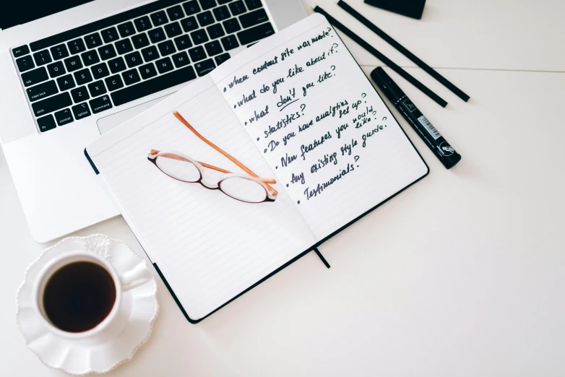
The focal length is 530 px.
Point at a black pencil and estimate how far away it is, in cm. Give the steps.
Pixel: (381, 58)
Opposite edges: (315, 7), (445, 105)
Apparent size = √((445 − 315)² + (105 − 7)²) = 163 px
Real size ≈ 17.9 cm
Depth = focal length × real size ÷ apparent size = 530 × 17.9 ÷ 163 = 58.2 cm
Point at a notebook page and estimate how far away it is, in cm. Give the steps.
Pixel: (194, 211)
Opposite edges: (142, 113), (251, 284)
Apparent size = √((251 − 142)² + (284 − 113)²) = 203 px
Real size ≈ 19.8 cm
Depth = focal length × real size ÷ apparent size = 530 × 19.8 ÷ 203 = 51.7 cm
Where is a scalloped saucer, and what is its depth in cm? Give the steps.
Pixel: (110, 329)
Opposite edges: (39, 357), (144, 260)
Apparent size = √((144 − 39)² + (357 − 260)²) = 143 px
Real size ≈ 13.5 cm
Depth = focal length × real size ÷ apparent size = 530 × 13.5 ÷ 143 = 50.0 cm
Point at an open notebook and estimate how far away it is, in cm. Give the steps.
Pixel: (256, 164)
Opposite edges: (134, 233), (377, 94)
Apparent size = √((377 − 134)² + (233 − 94)²) = 280 px
Real size ≈ 27.7 cm
Depth = focal length × real size ÷ apparent size = 530 × 27.7 ÷ 280 = 52.4 cm
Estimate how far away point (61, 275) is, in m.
0.47
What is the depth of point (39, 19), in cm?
55.5
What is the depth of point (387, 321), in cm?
53.9
